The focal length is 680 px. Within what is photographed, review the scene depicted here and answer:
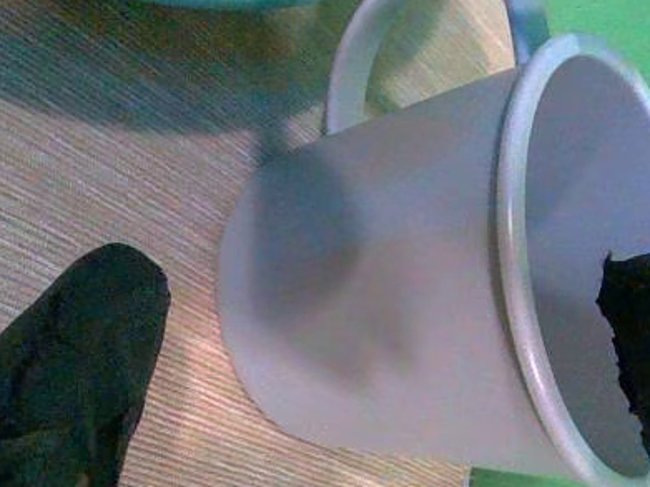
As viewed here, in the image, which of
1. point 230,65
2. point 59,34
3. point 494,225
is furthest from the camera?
point 230,65

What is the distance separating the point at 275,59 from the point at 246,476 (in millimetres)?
98

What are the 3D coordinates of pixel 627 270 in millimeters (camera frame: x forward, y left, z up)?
(94, -43, -4)

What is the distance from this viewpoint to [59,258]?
125mm

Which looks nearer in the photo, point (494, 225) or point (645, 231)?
point (494, 225)

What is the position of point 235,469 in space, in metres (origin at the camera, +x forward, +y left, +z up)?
(0.146, 0.019, -0.049)

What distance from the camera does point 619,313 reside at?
0.310 ft

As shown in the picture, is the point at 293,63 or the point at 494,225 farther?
the point at 293,63

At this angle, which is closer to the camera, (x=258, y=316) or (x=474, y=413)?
(x=474, y=413)

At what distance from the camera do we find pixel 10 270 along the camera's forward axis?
11.9 centimetres

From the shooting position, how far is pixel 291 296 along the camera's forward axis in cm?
13.1

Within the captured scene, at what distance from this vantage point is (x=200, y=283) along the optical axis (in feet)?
0.478

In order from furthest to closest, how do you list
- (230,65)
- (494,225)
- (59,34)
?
(230,65), (59,34), (494,225)

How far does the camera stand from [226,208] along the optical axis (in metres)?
0.152

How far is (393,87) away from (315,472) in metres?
0.107

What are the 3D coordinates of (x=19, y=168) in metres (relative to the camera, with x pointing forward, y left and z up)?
(0.121, 0.055, 0.013)

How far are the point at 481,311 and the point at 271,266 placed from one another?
0.049m

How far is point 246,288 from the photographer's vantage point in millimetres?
140

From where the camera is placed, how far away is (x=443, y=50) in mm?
207

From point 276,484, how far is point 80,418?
0.090 meters

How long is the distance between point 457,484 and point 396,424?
0.083m

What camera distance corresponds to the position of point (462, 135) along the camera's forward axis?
0.111 metres
